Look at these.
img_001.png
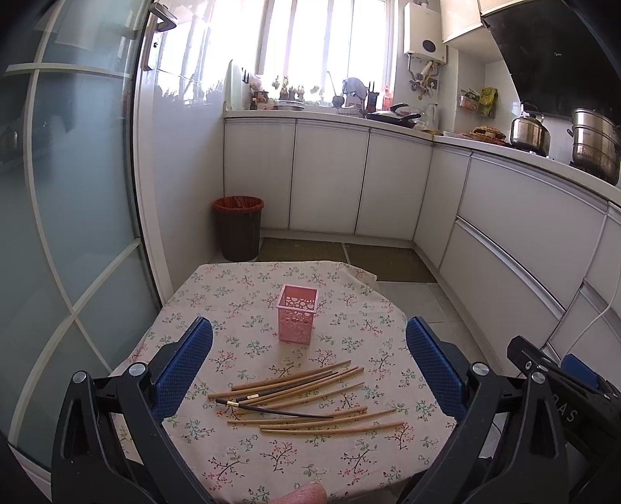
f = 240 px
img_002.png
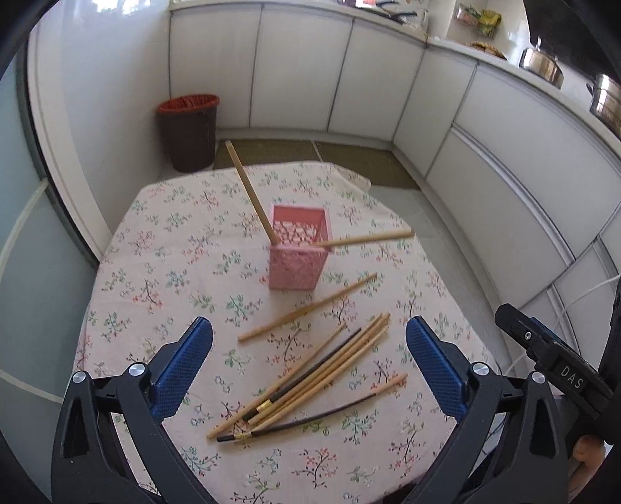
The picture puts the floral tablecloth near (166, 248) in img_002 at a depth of 0.35 metres.
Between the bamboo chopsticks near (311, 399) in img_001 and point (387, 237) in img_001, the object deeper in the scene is point (387, 237) in img_001.
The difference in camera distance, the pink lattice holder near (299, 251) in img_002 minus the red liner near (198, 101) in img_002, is -0.54 metres.
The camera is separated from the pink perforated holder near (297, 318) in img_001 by 0.44 metres.
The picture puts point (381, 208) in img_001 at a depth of 1.36 metres.
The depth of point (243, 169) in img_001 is 1.24 metres.
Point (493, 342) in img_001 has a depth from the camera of 0.66 metres.
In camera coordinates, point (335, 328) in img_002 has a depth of 0.31 metres.
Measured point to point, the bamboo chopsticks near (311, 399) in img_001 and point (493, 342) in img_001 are 0.75 metres apart.
